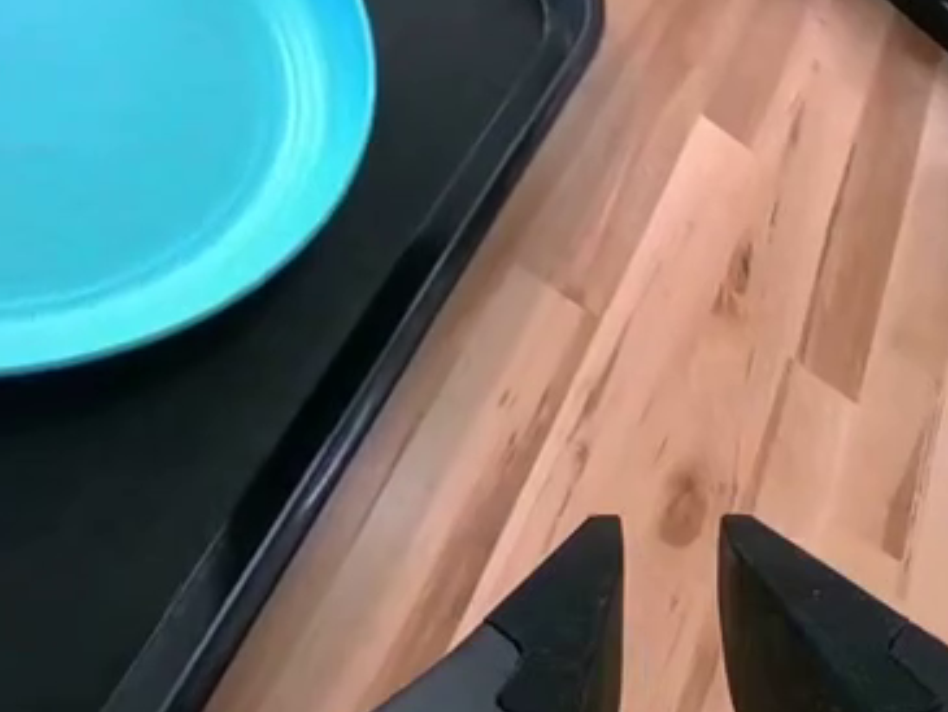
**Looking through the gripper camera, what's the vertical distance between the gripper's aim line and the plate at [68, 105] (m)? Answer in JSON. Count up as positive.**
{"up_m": 0.056}

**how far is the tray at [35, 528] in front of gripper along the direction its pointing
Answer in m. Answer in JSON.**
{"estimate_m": 0.115}

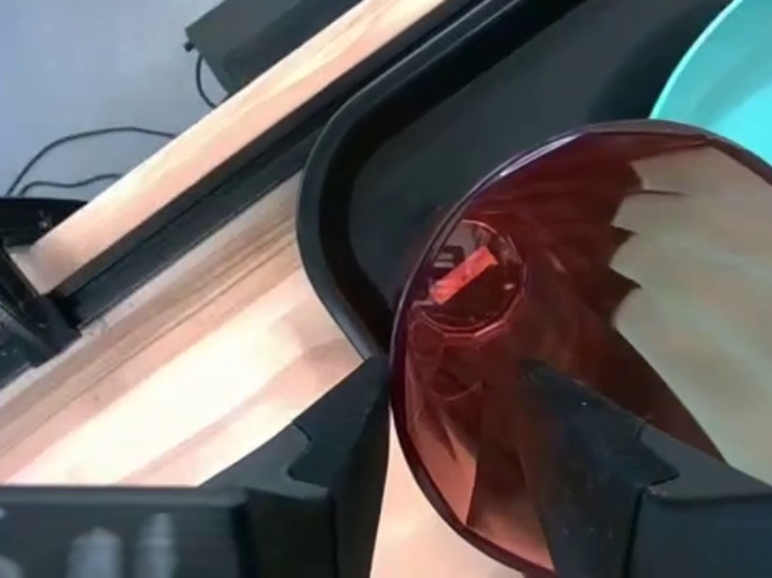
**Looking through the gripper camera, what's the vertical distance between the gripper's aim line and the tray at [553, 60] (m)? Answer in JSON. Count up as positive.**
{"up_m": 0.073}

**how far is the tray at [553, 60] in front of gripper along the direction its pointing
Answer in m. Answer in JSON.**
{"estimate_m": 0.169}

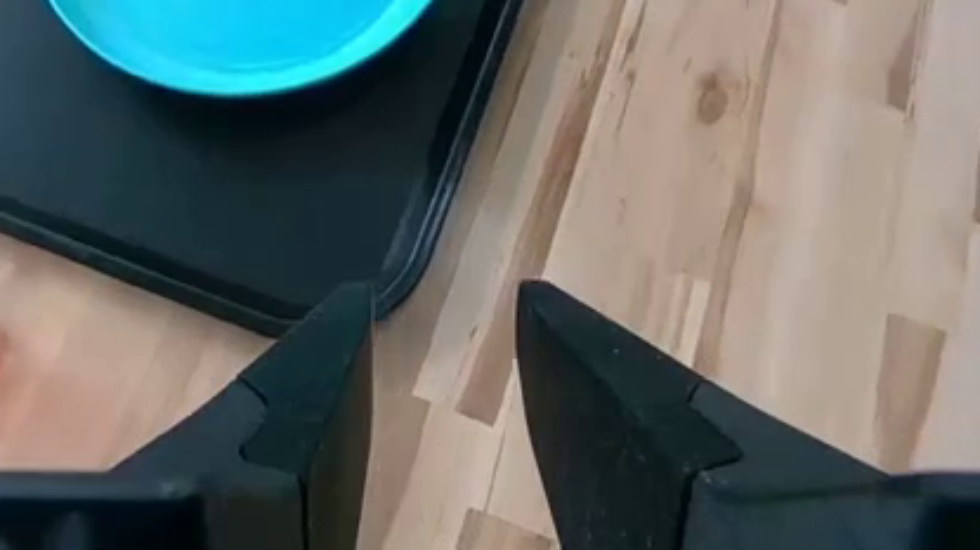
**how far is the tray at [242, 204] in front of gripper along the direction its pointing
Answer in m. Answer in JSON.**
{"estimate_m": 0.301}

